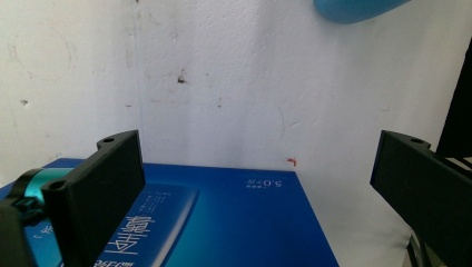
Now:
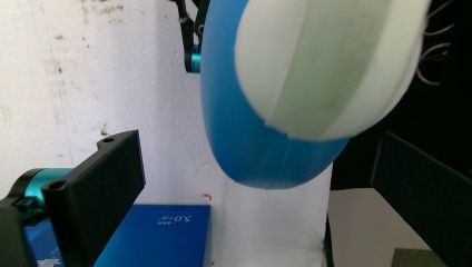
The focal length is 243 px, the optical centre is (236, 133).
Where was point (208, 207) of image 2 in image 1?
[294, 173]
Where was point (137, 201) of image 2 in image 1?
[211, 164]
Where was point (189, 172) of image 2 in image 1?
[275, 132]
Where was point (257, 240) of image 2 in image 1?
[341, 215]
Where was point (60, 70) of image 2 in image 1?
[137, 0]
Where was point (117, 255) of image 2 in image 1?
[216, 217]
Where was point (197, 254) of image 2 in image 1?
[311, 220]
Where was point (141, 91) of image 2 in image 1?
[231, 30]
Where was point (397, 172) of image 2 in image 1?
on the gripper
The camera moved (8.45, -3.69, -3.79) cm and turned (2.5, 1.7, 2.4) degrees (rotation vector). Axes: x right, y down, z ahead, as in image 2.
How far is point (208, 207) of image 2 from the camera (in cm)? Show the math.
Same point in image 1: (294, 173)
Lens distortion: small
Corrected for the turn = (294, 173) rotated by (-2.5, -1.7, -2.4) degrees = (289, 181)
Disparity in x = 289 − 208 = 81 px
Pixels from centre = 289 − 236 = 53 px
Depth = (focal length × move right − pixels from centre × move ahead) ÷ disparity = (243 × 8.45 − 53 × (-3.79)) ÷ 81 = (2053.35 − (-200.87)) ÷ 81 = 2254.22 ÷ 81 = 27.8 cm
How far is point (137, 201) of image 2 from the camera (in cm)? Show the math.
Same point in image 1: (211, 164)
Lens distortion: small
Corrected for the turn = (211, 164) rotated by (-2.5, -1.7, -2.4) degrees = (205, 176)
Disparity in x = 205 − 137 = 68 px
Pixels from centre = 205 − 236 = -31 px
Depth = (focal length × move right − pixels from centre × move ahead) ÷ disparity = (243 × 8.45 − (-31) × (-3.79)) ÷ 68 = (2053.35 − 117.49) ÷ 68 = 1935.86 ÷ 68 = 28.5 cm
